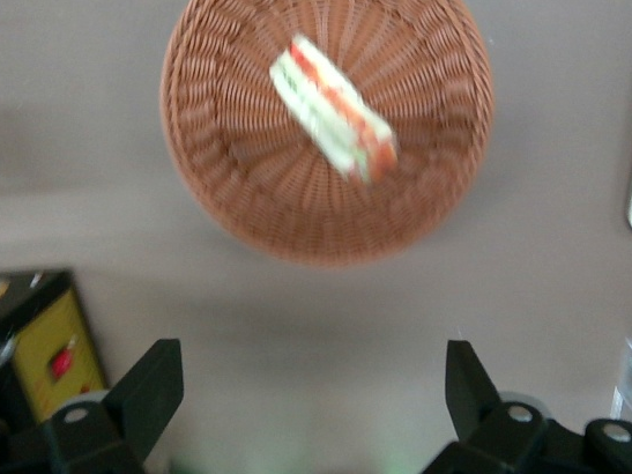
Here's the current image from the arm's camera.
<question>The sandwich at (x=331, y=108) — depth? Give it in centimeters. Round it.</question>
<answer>35 cm</answer>
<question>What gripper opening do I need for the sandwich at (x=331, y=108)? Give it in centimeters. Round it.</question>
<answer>5 cm</answer>
